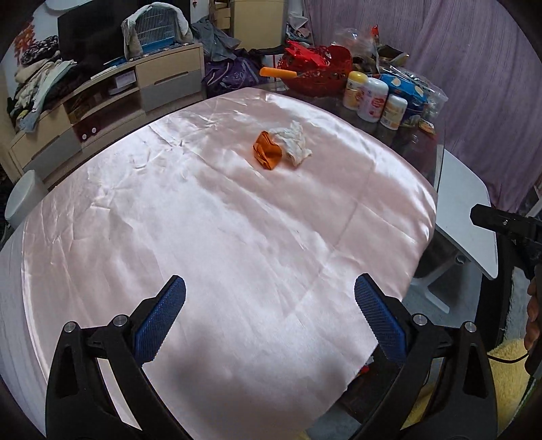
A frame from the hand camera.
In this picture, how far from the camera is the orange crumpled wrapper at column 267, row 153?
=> Somewhere near 27.7 cm.
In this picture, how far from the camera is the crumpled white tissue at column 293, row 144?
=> Somewhere near 26.6 cm.
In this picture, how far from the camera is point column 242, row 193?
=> Somewhere near 25.1 cm.
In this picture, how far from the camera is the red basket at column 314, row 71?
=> Somewhere near 38.3 cm.
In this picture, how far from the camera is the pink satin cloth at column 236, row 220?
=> Somewhere near 22.7 cm.
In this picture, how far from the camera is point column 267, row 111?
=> Somewhere near 38.4 cm.
